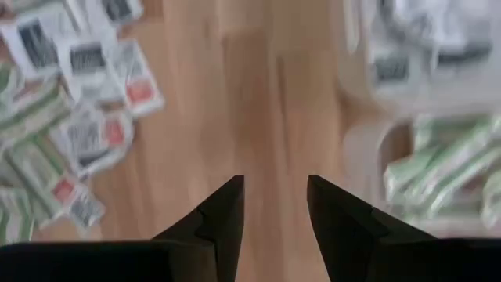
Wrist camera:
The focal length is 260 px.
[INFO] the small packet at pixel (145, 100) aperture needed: 2.5 cm
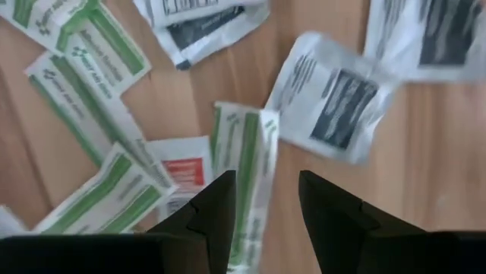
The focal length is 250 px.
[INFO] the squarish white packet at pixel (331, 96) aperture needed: 5.4 cm
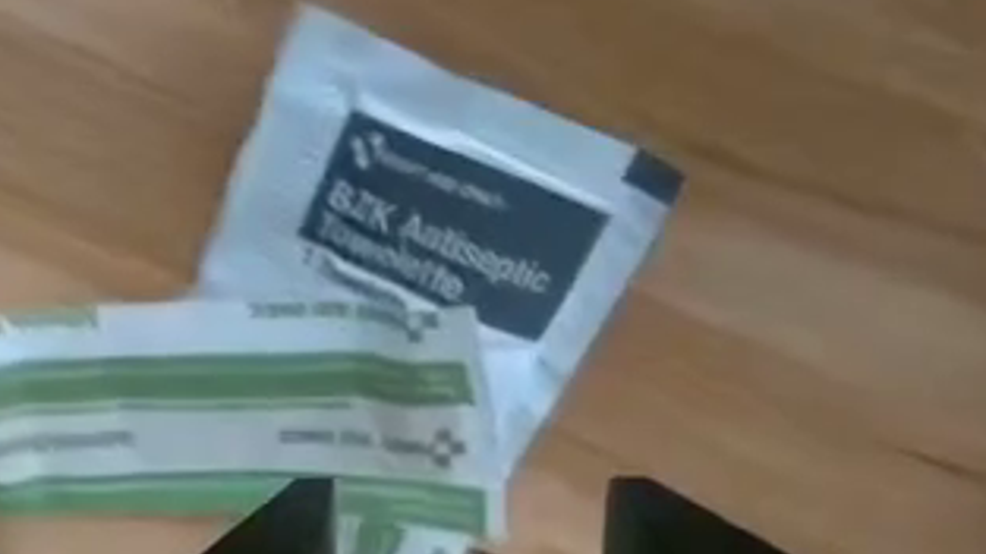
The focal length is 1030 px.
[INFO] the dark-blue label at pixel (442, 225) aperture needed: 1.9 cm
